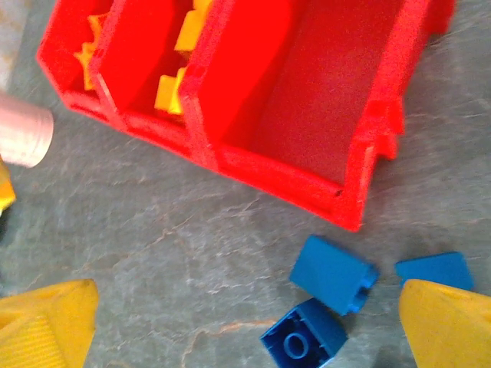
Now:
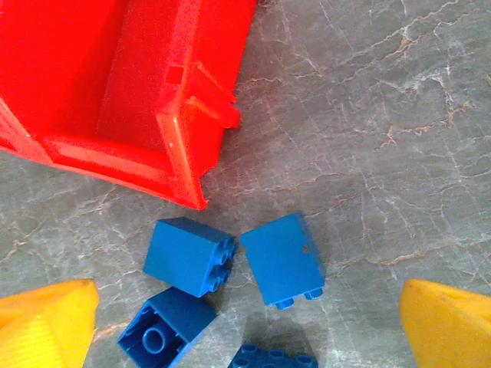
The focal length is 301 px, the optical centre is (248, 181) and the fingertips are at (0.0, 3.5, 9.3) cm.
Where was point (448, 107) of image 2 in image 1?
out of view
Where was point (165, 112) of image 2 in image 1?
[362, 140]
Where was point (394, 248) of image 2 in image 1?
out of view
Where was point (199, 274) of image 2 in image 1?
[347, 293]
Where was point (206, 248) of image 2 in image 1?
[357, 269]
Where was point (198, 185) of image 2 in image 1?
[361, 209]
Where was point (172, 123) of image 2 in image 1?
[363, 151]
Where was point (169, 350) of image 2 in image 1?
[310, 359]
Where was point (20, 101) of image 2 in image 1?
[210, 114]
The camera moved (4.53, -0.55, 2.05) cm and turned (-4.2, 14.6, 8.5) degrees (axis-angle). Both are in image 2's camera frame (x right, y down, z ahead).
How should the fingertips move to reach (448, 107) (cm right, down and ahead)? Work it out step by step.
Same point in image 1: out of view, so can't triangulate
Estimated depth: about 16.1 cm
Right of the camera = (x - centre x) * depth / focal length = (448 - 248) * 16.1 / 301 = 10.7 cm
Down from the camera = (y - centre y) * depth / focal length = (107 - 181) * 16.1 / 301 = -4.0 cm
Offset = (right, down, depth) - fingertips = (10.7, -4.0, 16.1) - (0.0, 3.5, 9.3) = (10.7, -7.5, 6.8) cm
Between the fingers? no
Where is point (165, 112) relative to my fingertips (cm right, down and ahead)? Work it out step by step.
Same point in image 1: (362, 140)
Lens distortion: small
Corrected for the turn = (362, 140) rotated by (4.2, -14.6, -8.5) degrees = (273, 110)
Shift in x = 273 - 165 = 108 px
Pixels from centre = 273 - 248 = 25 px
Depth = (focal length * move right - pixels from centre * move ahead) / shift = (301 * 4.53 - 25 * 2.05) / 108 = (1363.53 - 51.25) / 108 = 1312.28 / 108 = 12.2 cm
Right of the camera = (x - centre x) * depth / focal length = (165 - 248) * 12.2 / 301 = -3.4 cm
Down from the camera = (y - centre y) * depth / focal length = (112 - 181) * 12.2 / 301 = -2.8 cm
Offset = (right, down, depth) - fingertips = (-3.4, -2.8, 12.2) - (0.0, 3.5, 9.3) = (-3.4, -6.3, 2.9) cm
Between the fingers? no
